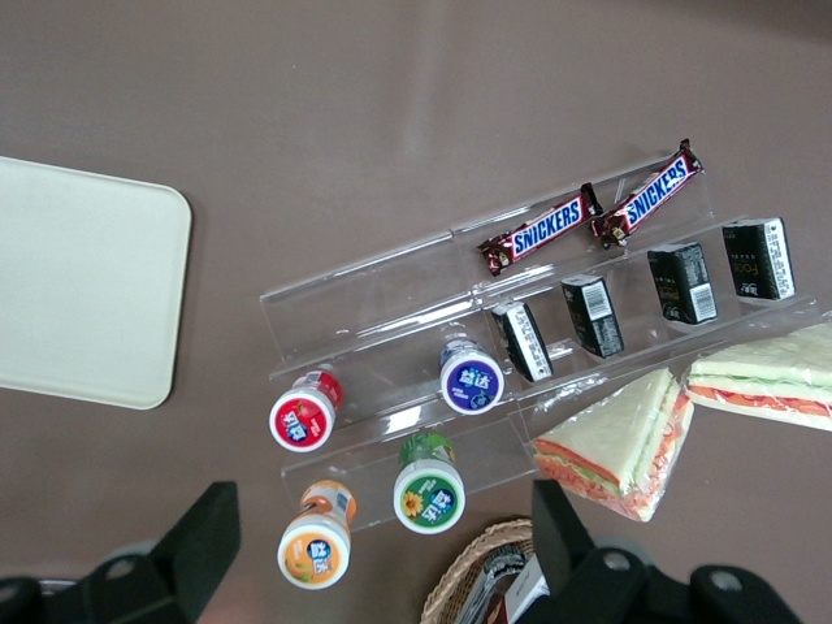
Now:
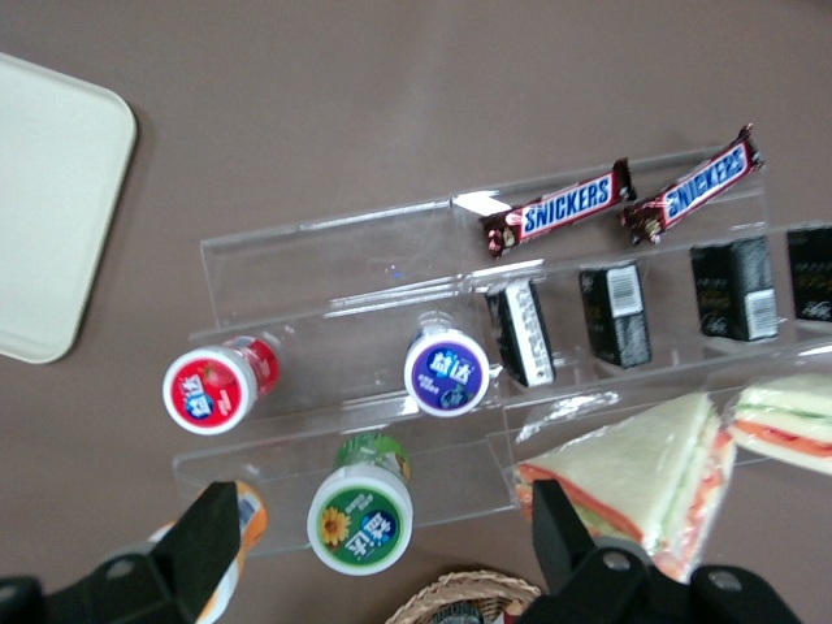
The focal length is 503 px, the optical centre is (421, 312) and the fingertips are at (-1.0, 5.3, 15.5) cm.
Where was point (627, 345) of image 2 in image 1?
[603, 340]
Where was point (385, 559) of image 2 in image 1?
[449, 520]
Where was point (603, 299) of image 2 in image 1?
[582, 308]
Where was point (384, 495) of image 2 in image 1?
[442, 478]
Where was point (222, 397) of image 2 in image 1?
[313, 423]
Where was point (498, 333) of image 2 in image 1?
[505, 343]
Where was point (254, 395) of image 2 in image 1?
[333, 418]
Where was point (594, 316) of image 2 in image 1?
[577, 320]
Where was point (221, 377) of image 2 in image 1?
[310, 410]
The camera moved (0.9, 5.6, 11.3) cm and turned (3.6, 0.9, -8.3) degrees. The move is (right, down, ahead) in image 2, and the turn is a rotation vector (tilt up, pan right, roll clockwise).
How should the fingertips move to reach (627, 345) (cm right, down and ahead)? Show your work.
In image 1: (603, 340)
Lens distortion: small
Corrected for the turn = (603, 340) rotated by (-3.6, -0.9, 8.3) degrees = (587, 397)
Shift in y = 397 - 345 = 52 px
Pixels from centre = 397 - 312 = 85 px
Depth = (focal length * move down - pixels from centre * move ahead) / shift = (503 * 5.6 - 85 * 11.3) / 52 = (2816.8 - 960.5) / 52 = 1856.3 / 52 = 35.7 cm
Right of the camera = (x - centre x) * depth / focal length = (627 - 421) * 35.7 / 503 = 14.6 cm
Down from the camera = (y - centre y) * depth / focal length = (345 - 312) * 35.7 / 503 = 2.3 cm
From the fingertips = (right, down, depth) - fingertips = (14.6, 2.3, 35.7) - (-1.0, 5.3, 15.5) = (15.6, -3.0, 20.2) cm
Between the fingers? no
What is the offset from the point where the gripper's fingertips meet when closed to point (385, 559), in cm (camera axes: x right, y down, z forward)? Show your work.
In image 1: (449, 520)
Lens distortion: small
Corrected for the turn = (449, 520) rotated by (-3.6, -0.9, 8.3) degrees = (408, 559)
Shift in x = 408 - 385 = 23 px
Pixels from centre = 408 - 421 = -13 px
Depth = (focal length * move right - pixels from centre * move ahead) / shift = (503 * 0.9 - (-13) * 11.3) / 23 = (452.7 - (-146.9)) / 23 = 599.6 / 23 = 26.1 cm
Right of the camera = (x - centre x) * depth / focal length = (385 - 421) * 26.1 / 503 = -1.9 cm
Down from the camera = (y - centre y) * depth / focal length = (559 - 312) * 26.1 / 503 = 12.8 cm
From the fingertips = (right, down, depth) - fingertips = (-1.9, 12.8, 26.1) - (-1.0, 5.3, 15.5) = (-0.9, 7.5, 10.6) cm
Between the fingers? no
